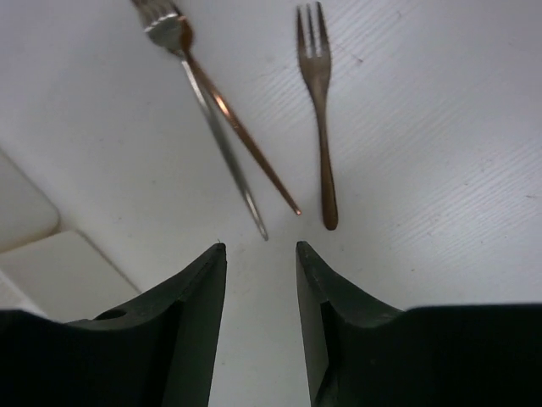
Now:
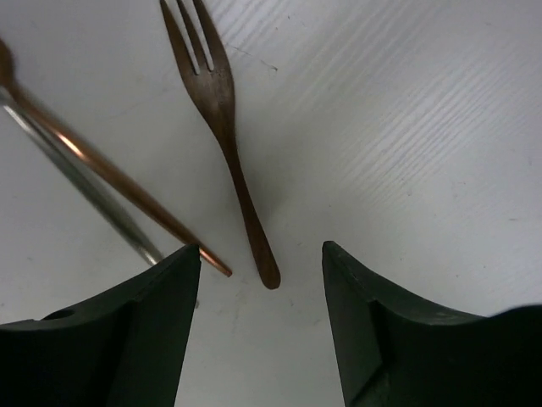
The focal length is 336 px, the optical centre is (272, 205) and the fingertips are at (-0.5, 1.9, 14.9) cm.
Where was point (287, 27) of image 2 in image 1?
[373, 35]
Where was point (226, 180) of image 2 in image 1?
[314, 136]
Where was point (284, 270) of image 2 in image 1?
[341, 216]
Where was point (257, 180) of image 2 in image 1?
[335, 141]
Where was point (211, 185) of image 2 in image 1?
[303, 139]
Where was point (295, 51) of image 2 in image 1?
[375, 50]
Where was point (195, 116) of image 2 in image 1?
[302, 88]
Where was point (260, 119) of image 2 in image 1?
[344, 94]
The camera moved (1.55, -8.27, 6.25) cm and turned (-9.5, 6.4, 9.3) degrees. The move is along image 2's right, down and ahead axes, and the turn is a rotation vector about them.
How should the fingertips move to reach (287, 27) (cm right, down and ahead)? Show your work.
In image 1: (373, 35)
Lens distortion: small
With the camera's turn undone = (373, 35) rotated by (9.5, -6.4, -9.3) degrees = (306, -50)
Disparity in y = -50 - 27 = -77 px
Pixels from centre = -50 - 205 = -255 px
Depth = (focal length · move down - pixels from centre · move ahead) / disparity = (336 · (-8.27) - (-255) · 6.25) / (-77) = (-2778.72 - (-1593.75)) / (-77) = -1184.97 / (-77) = 15.4 cm
Right of the camera = (x - centre x) · depth / focal length = (287 - 272) · 15.4 / 336 = 0.7 cm
Down from the camera = (y - centre y) · depth / focal length = (27 - 205) · 15.4 / 336 = -8.2 cm
Offset = (right, down, depth) - fingertips = (0.7, -8.2, 15.4) - (-0.5, 1.9, 14.9) = (1.2, -10.1, 0.5) cm
Is that point where the fingertips would close? no
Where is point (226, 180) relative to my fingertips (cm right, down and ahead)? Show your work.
In image 1: (314, 136)
Lens distortion: small
With the camera's turn undone = (314, 136) rotated by (9.5, -6.4, -9.3) degrees = (261, 73)
Disparity in y = 73 - 180 = -107 px
Pixels from centre = 73 - 205 = -132 px
Depth = (focal length · move down - pixels from centre · move ahead) / disparity = (336 · (-8.27) - (-132) · 6.25) / (-107) = (-2778.72 - (-825)) / (-107) = -1953.72 / (-107) = 18.3 cm
Right of the camera = (x - centre x) · depth / focal length = (226 - 272) · 18.3 / 336 = -2.5 cm
Down from the camera = (y - centre y) · depth / focal length = (180 - 205) · 18.3 / 336 = -1.4 cm
Offset = (right, down, depth) - fingertips = (-2.5, -1.4, 18.3) - (-0.5, 1.9, 14.9) = (-2.0, -3.3, 3.4) cm
Is that point where the fingertips would close? no
